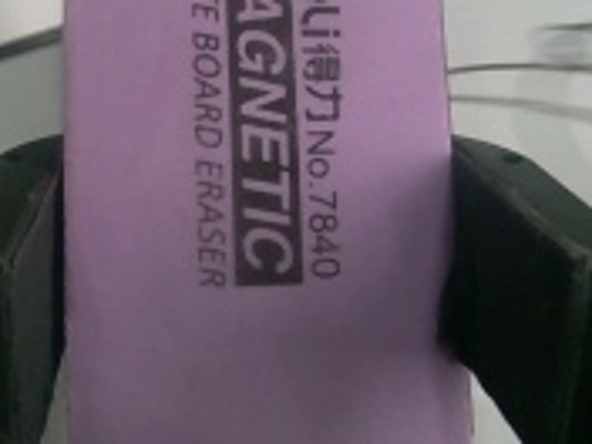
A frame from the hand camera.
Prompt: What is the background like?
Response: A plain, pale grey surface

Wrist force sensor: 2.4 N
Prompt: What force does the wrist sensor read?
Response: The wrist sensor reads 2.4 N.

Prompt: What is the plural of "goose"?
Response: Geese

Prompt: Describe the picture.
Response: A purple magnetic whiteboard eraser with dark printed text sits between two dark gripper jaws, against a pale grey background.

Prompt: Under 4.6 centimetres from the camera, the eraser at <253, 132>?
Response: no

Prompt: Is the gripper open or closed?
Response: The gripper is partly open, with its jaws on either side of a purple object.

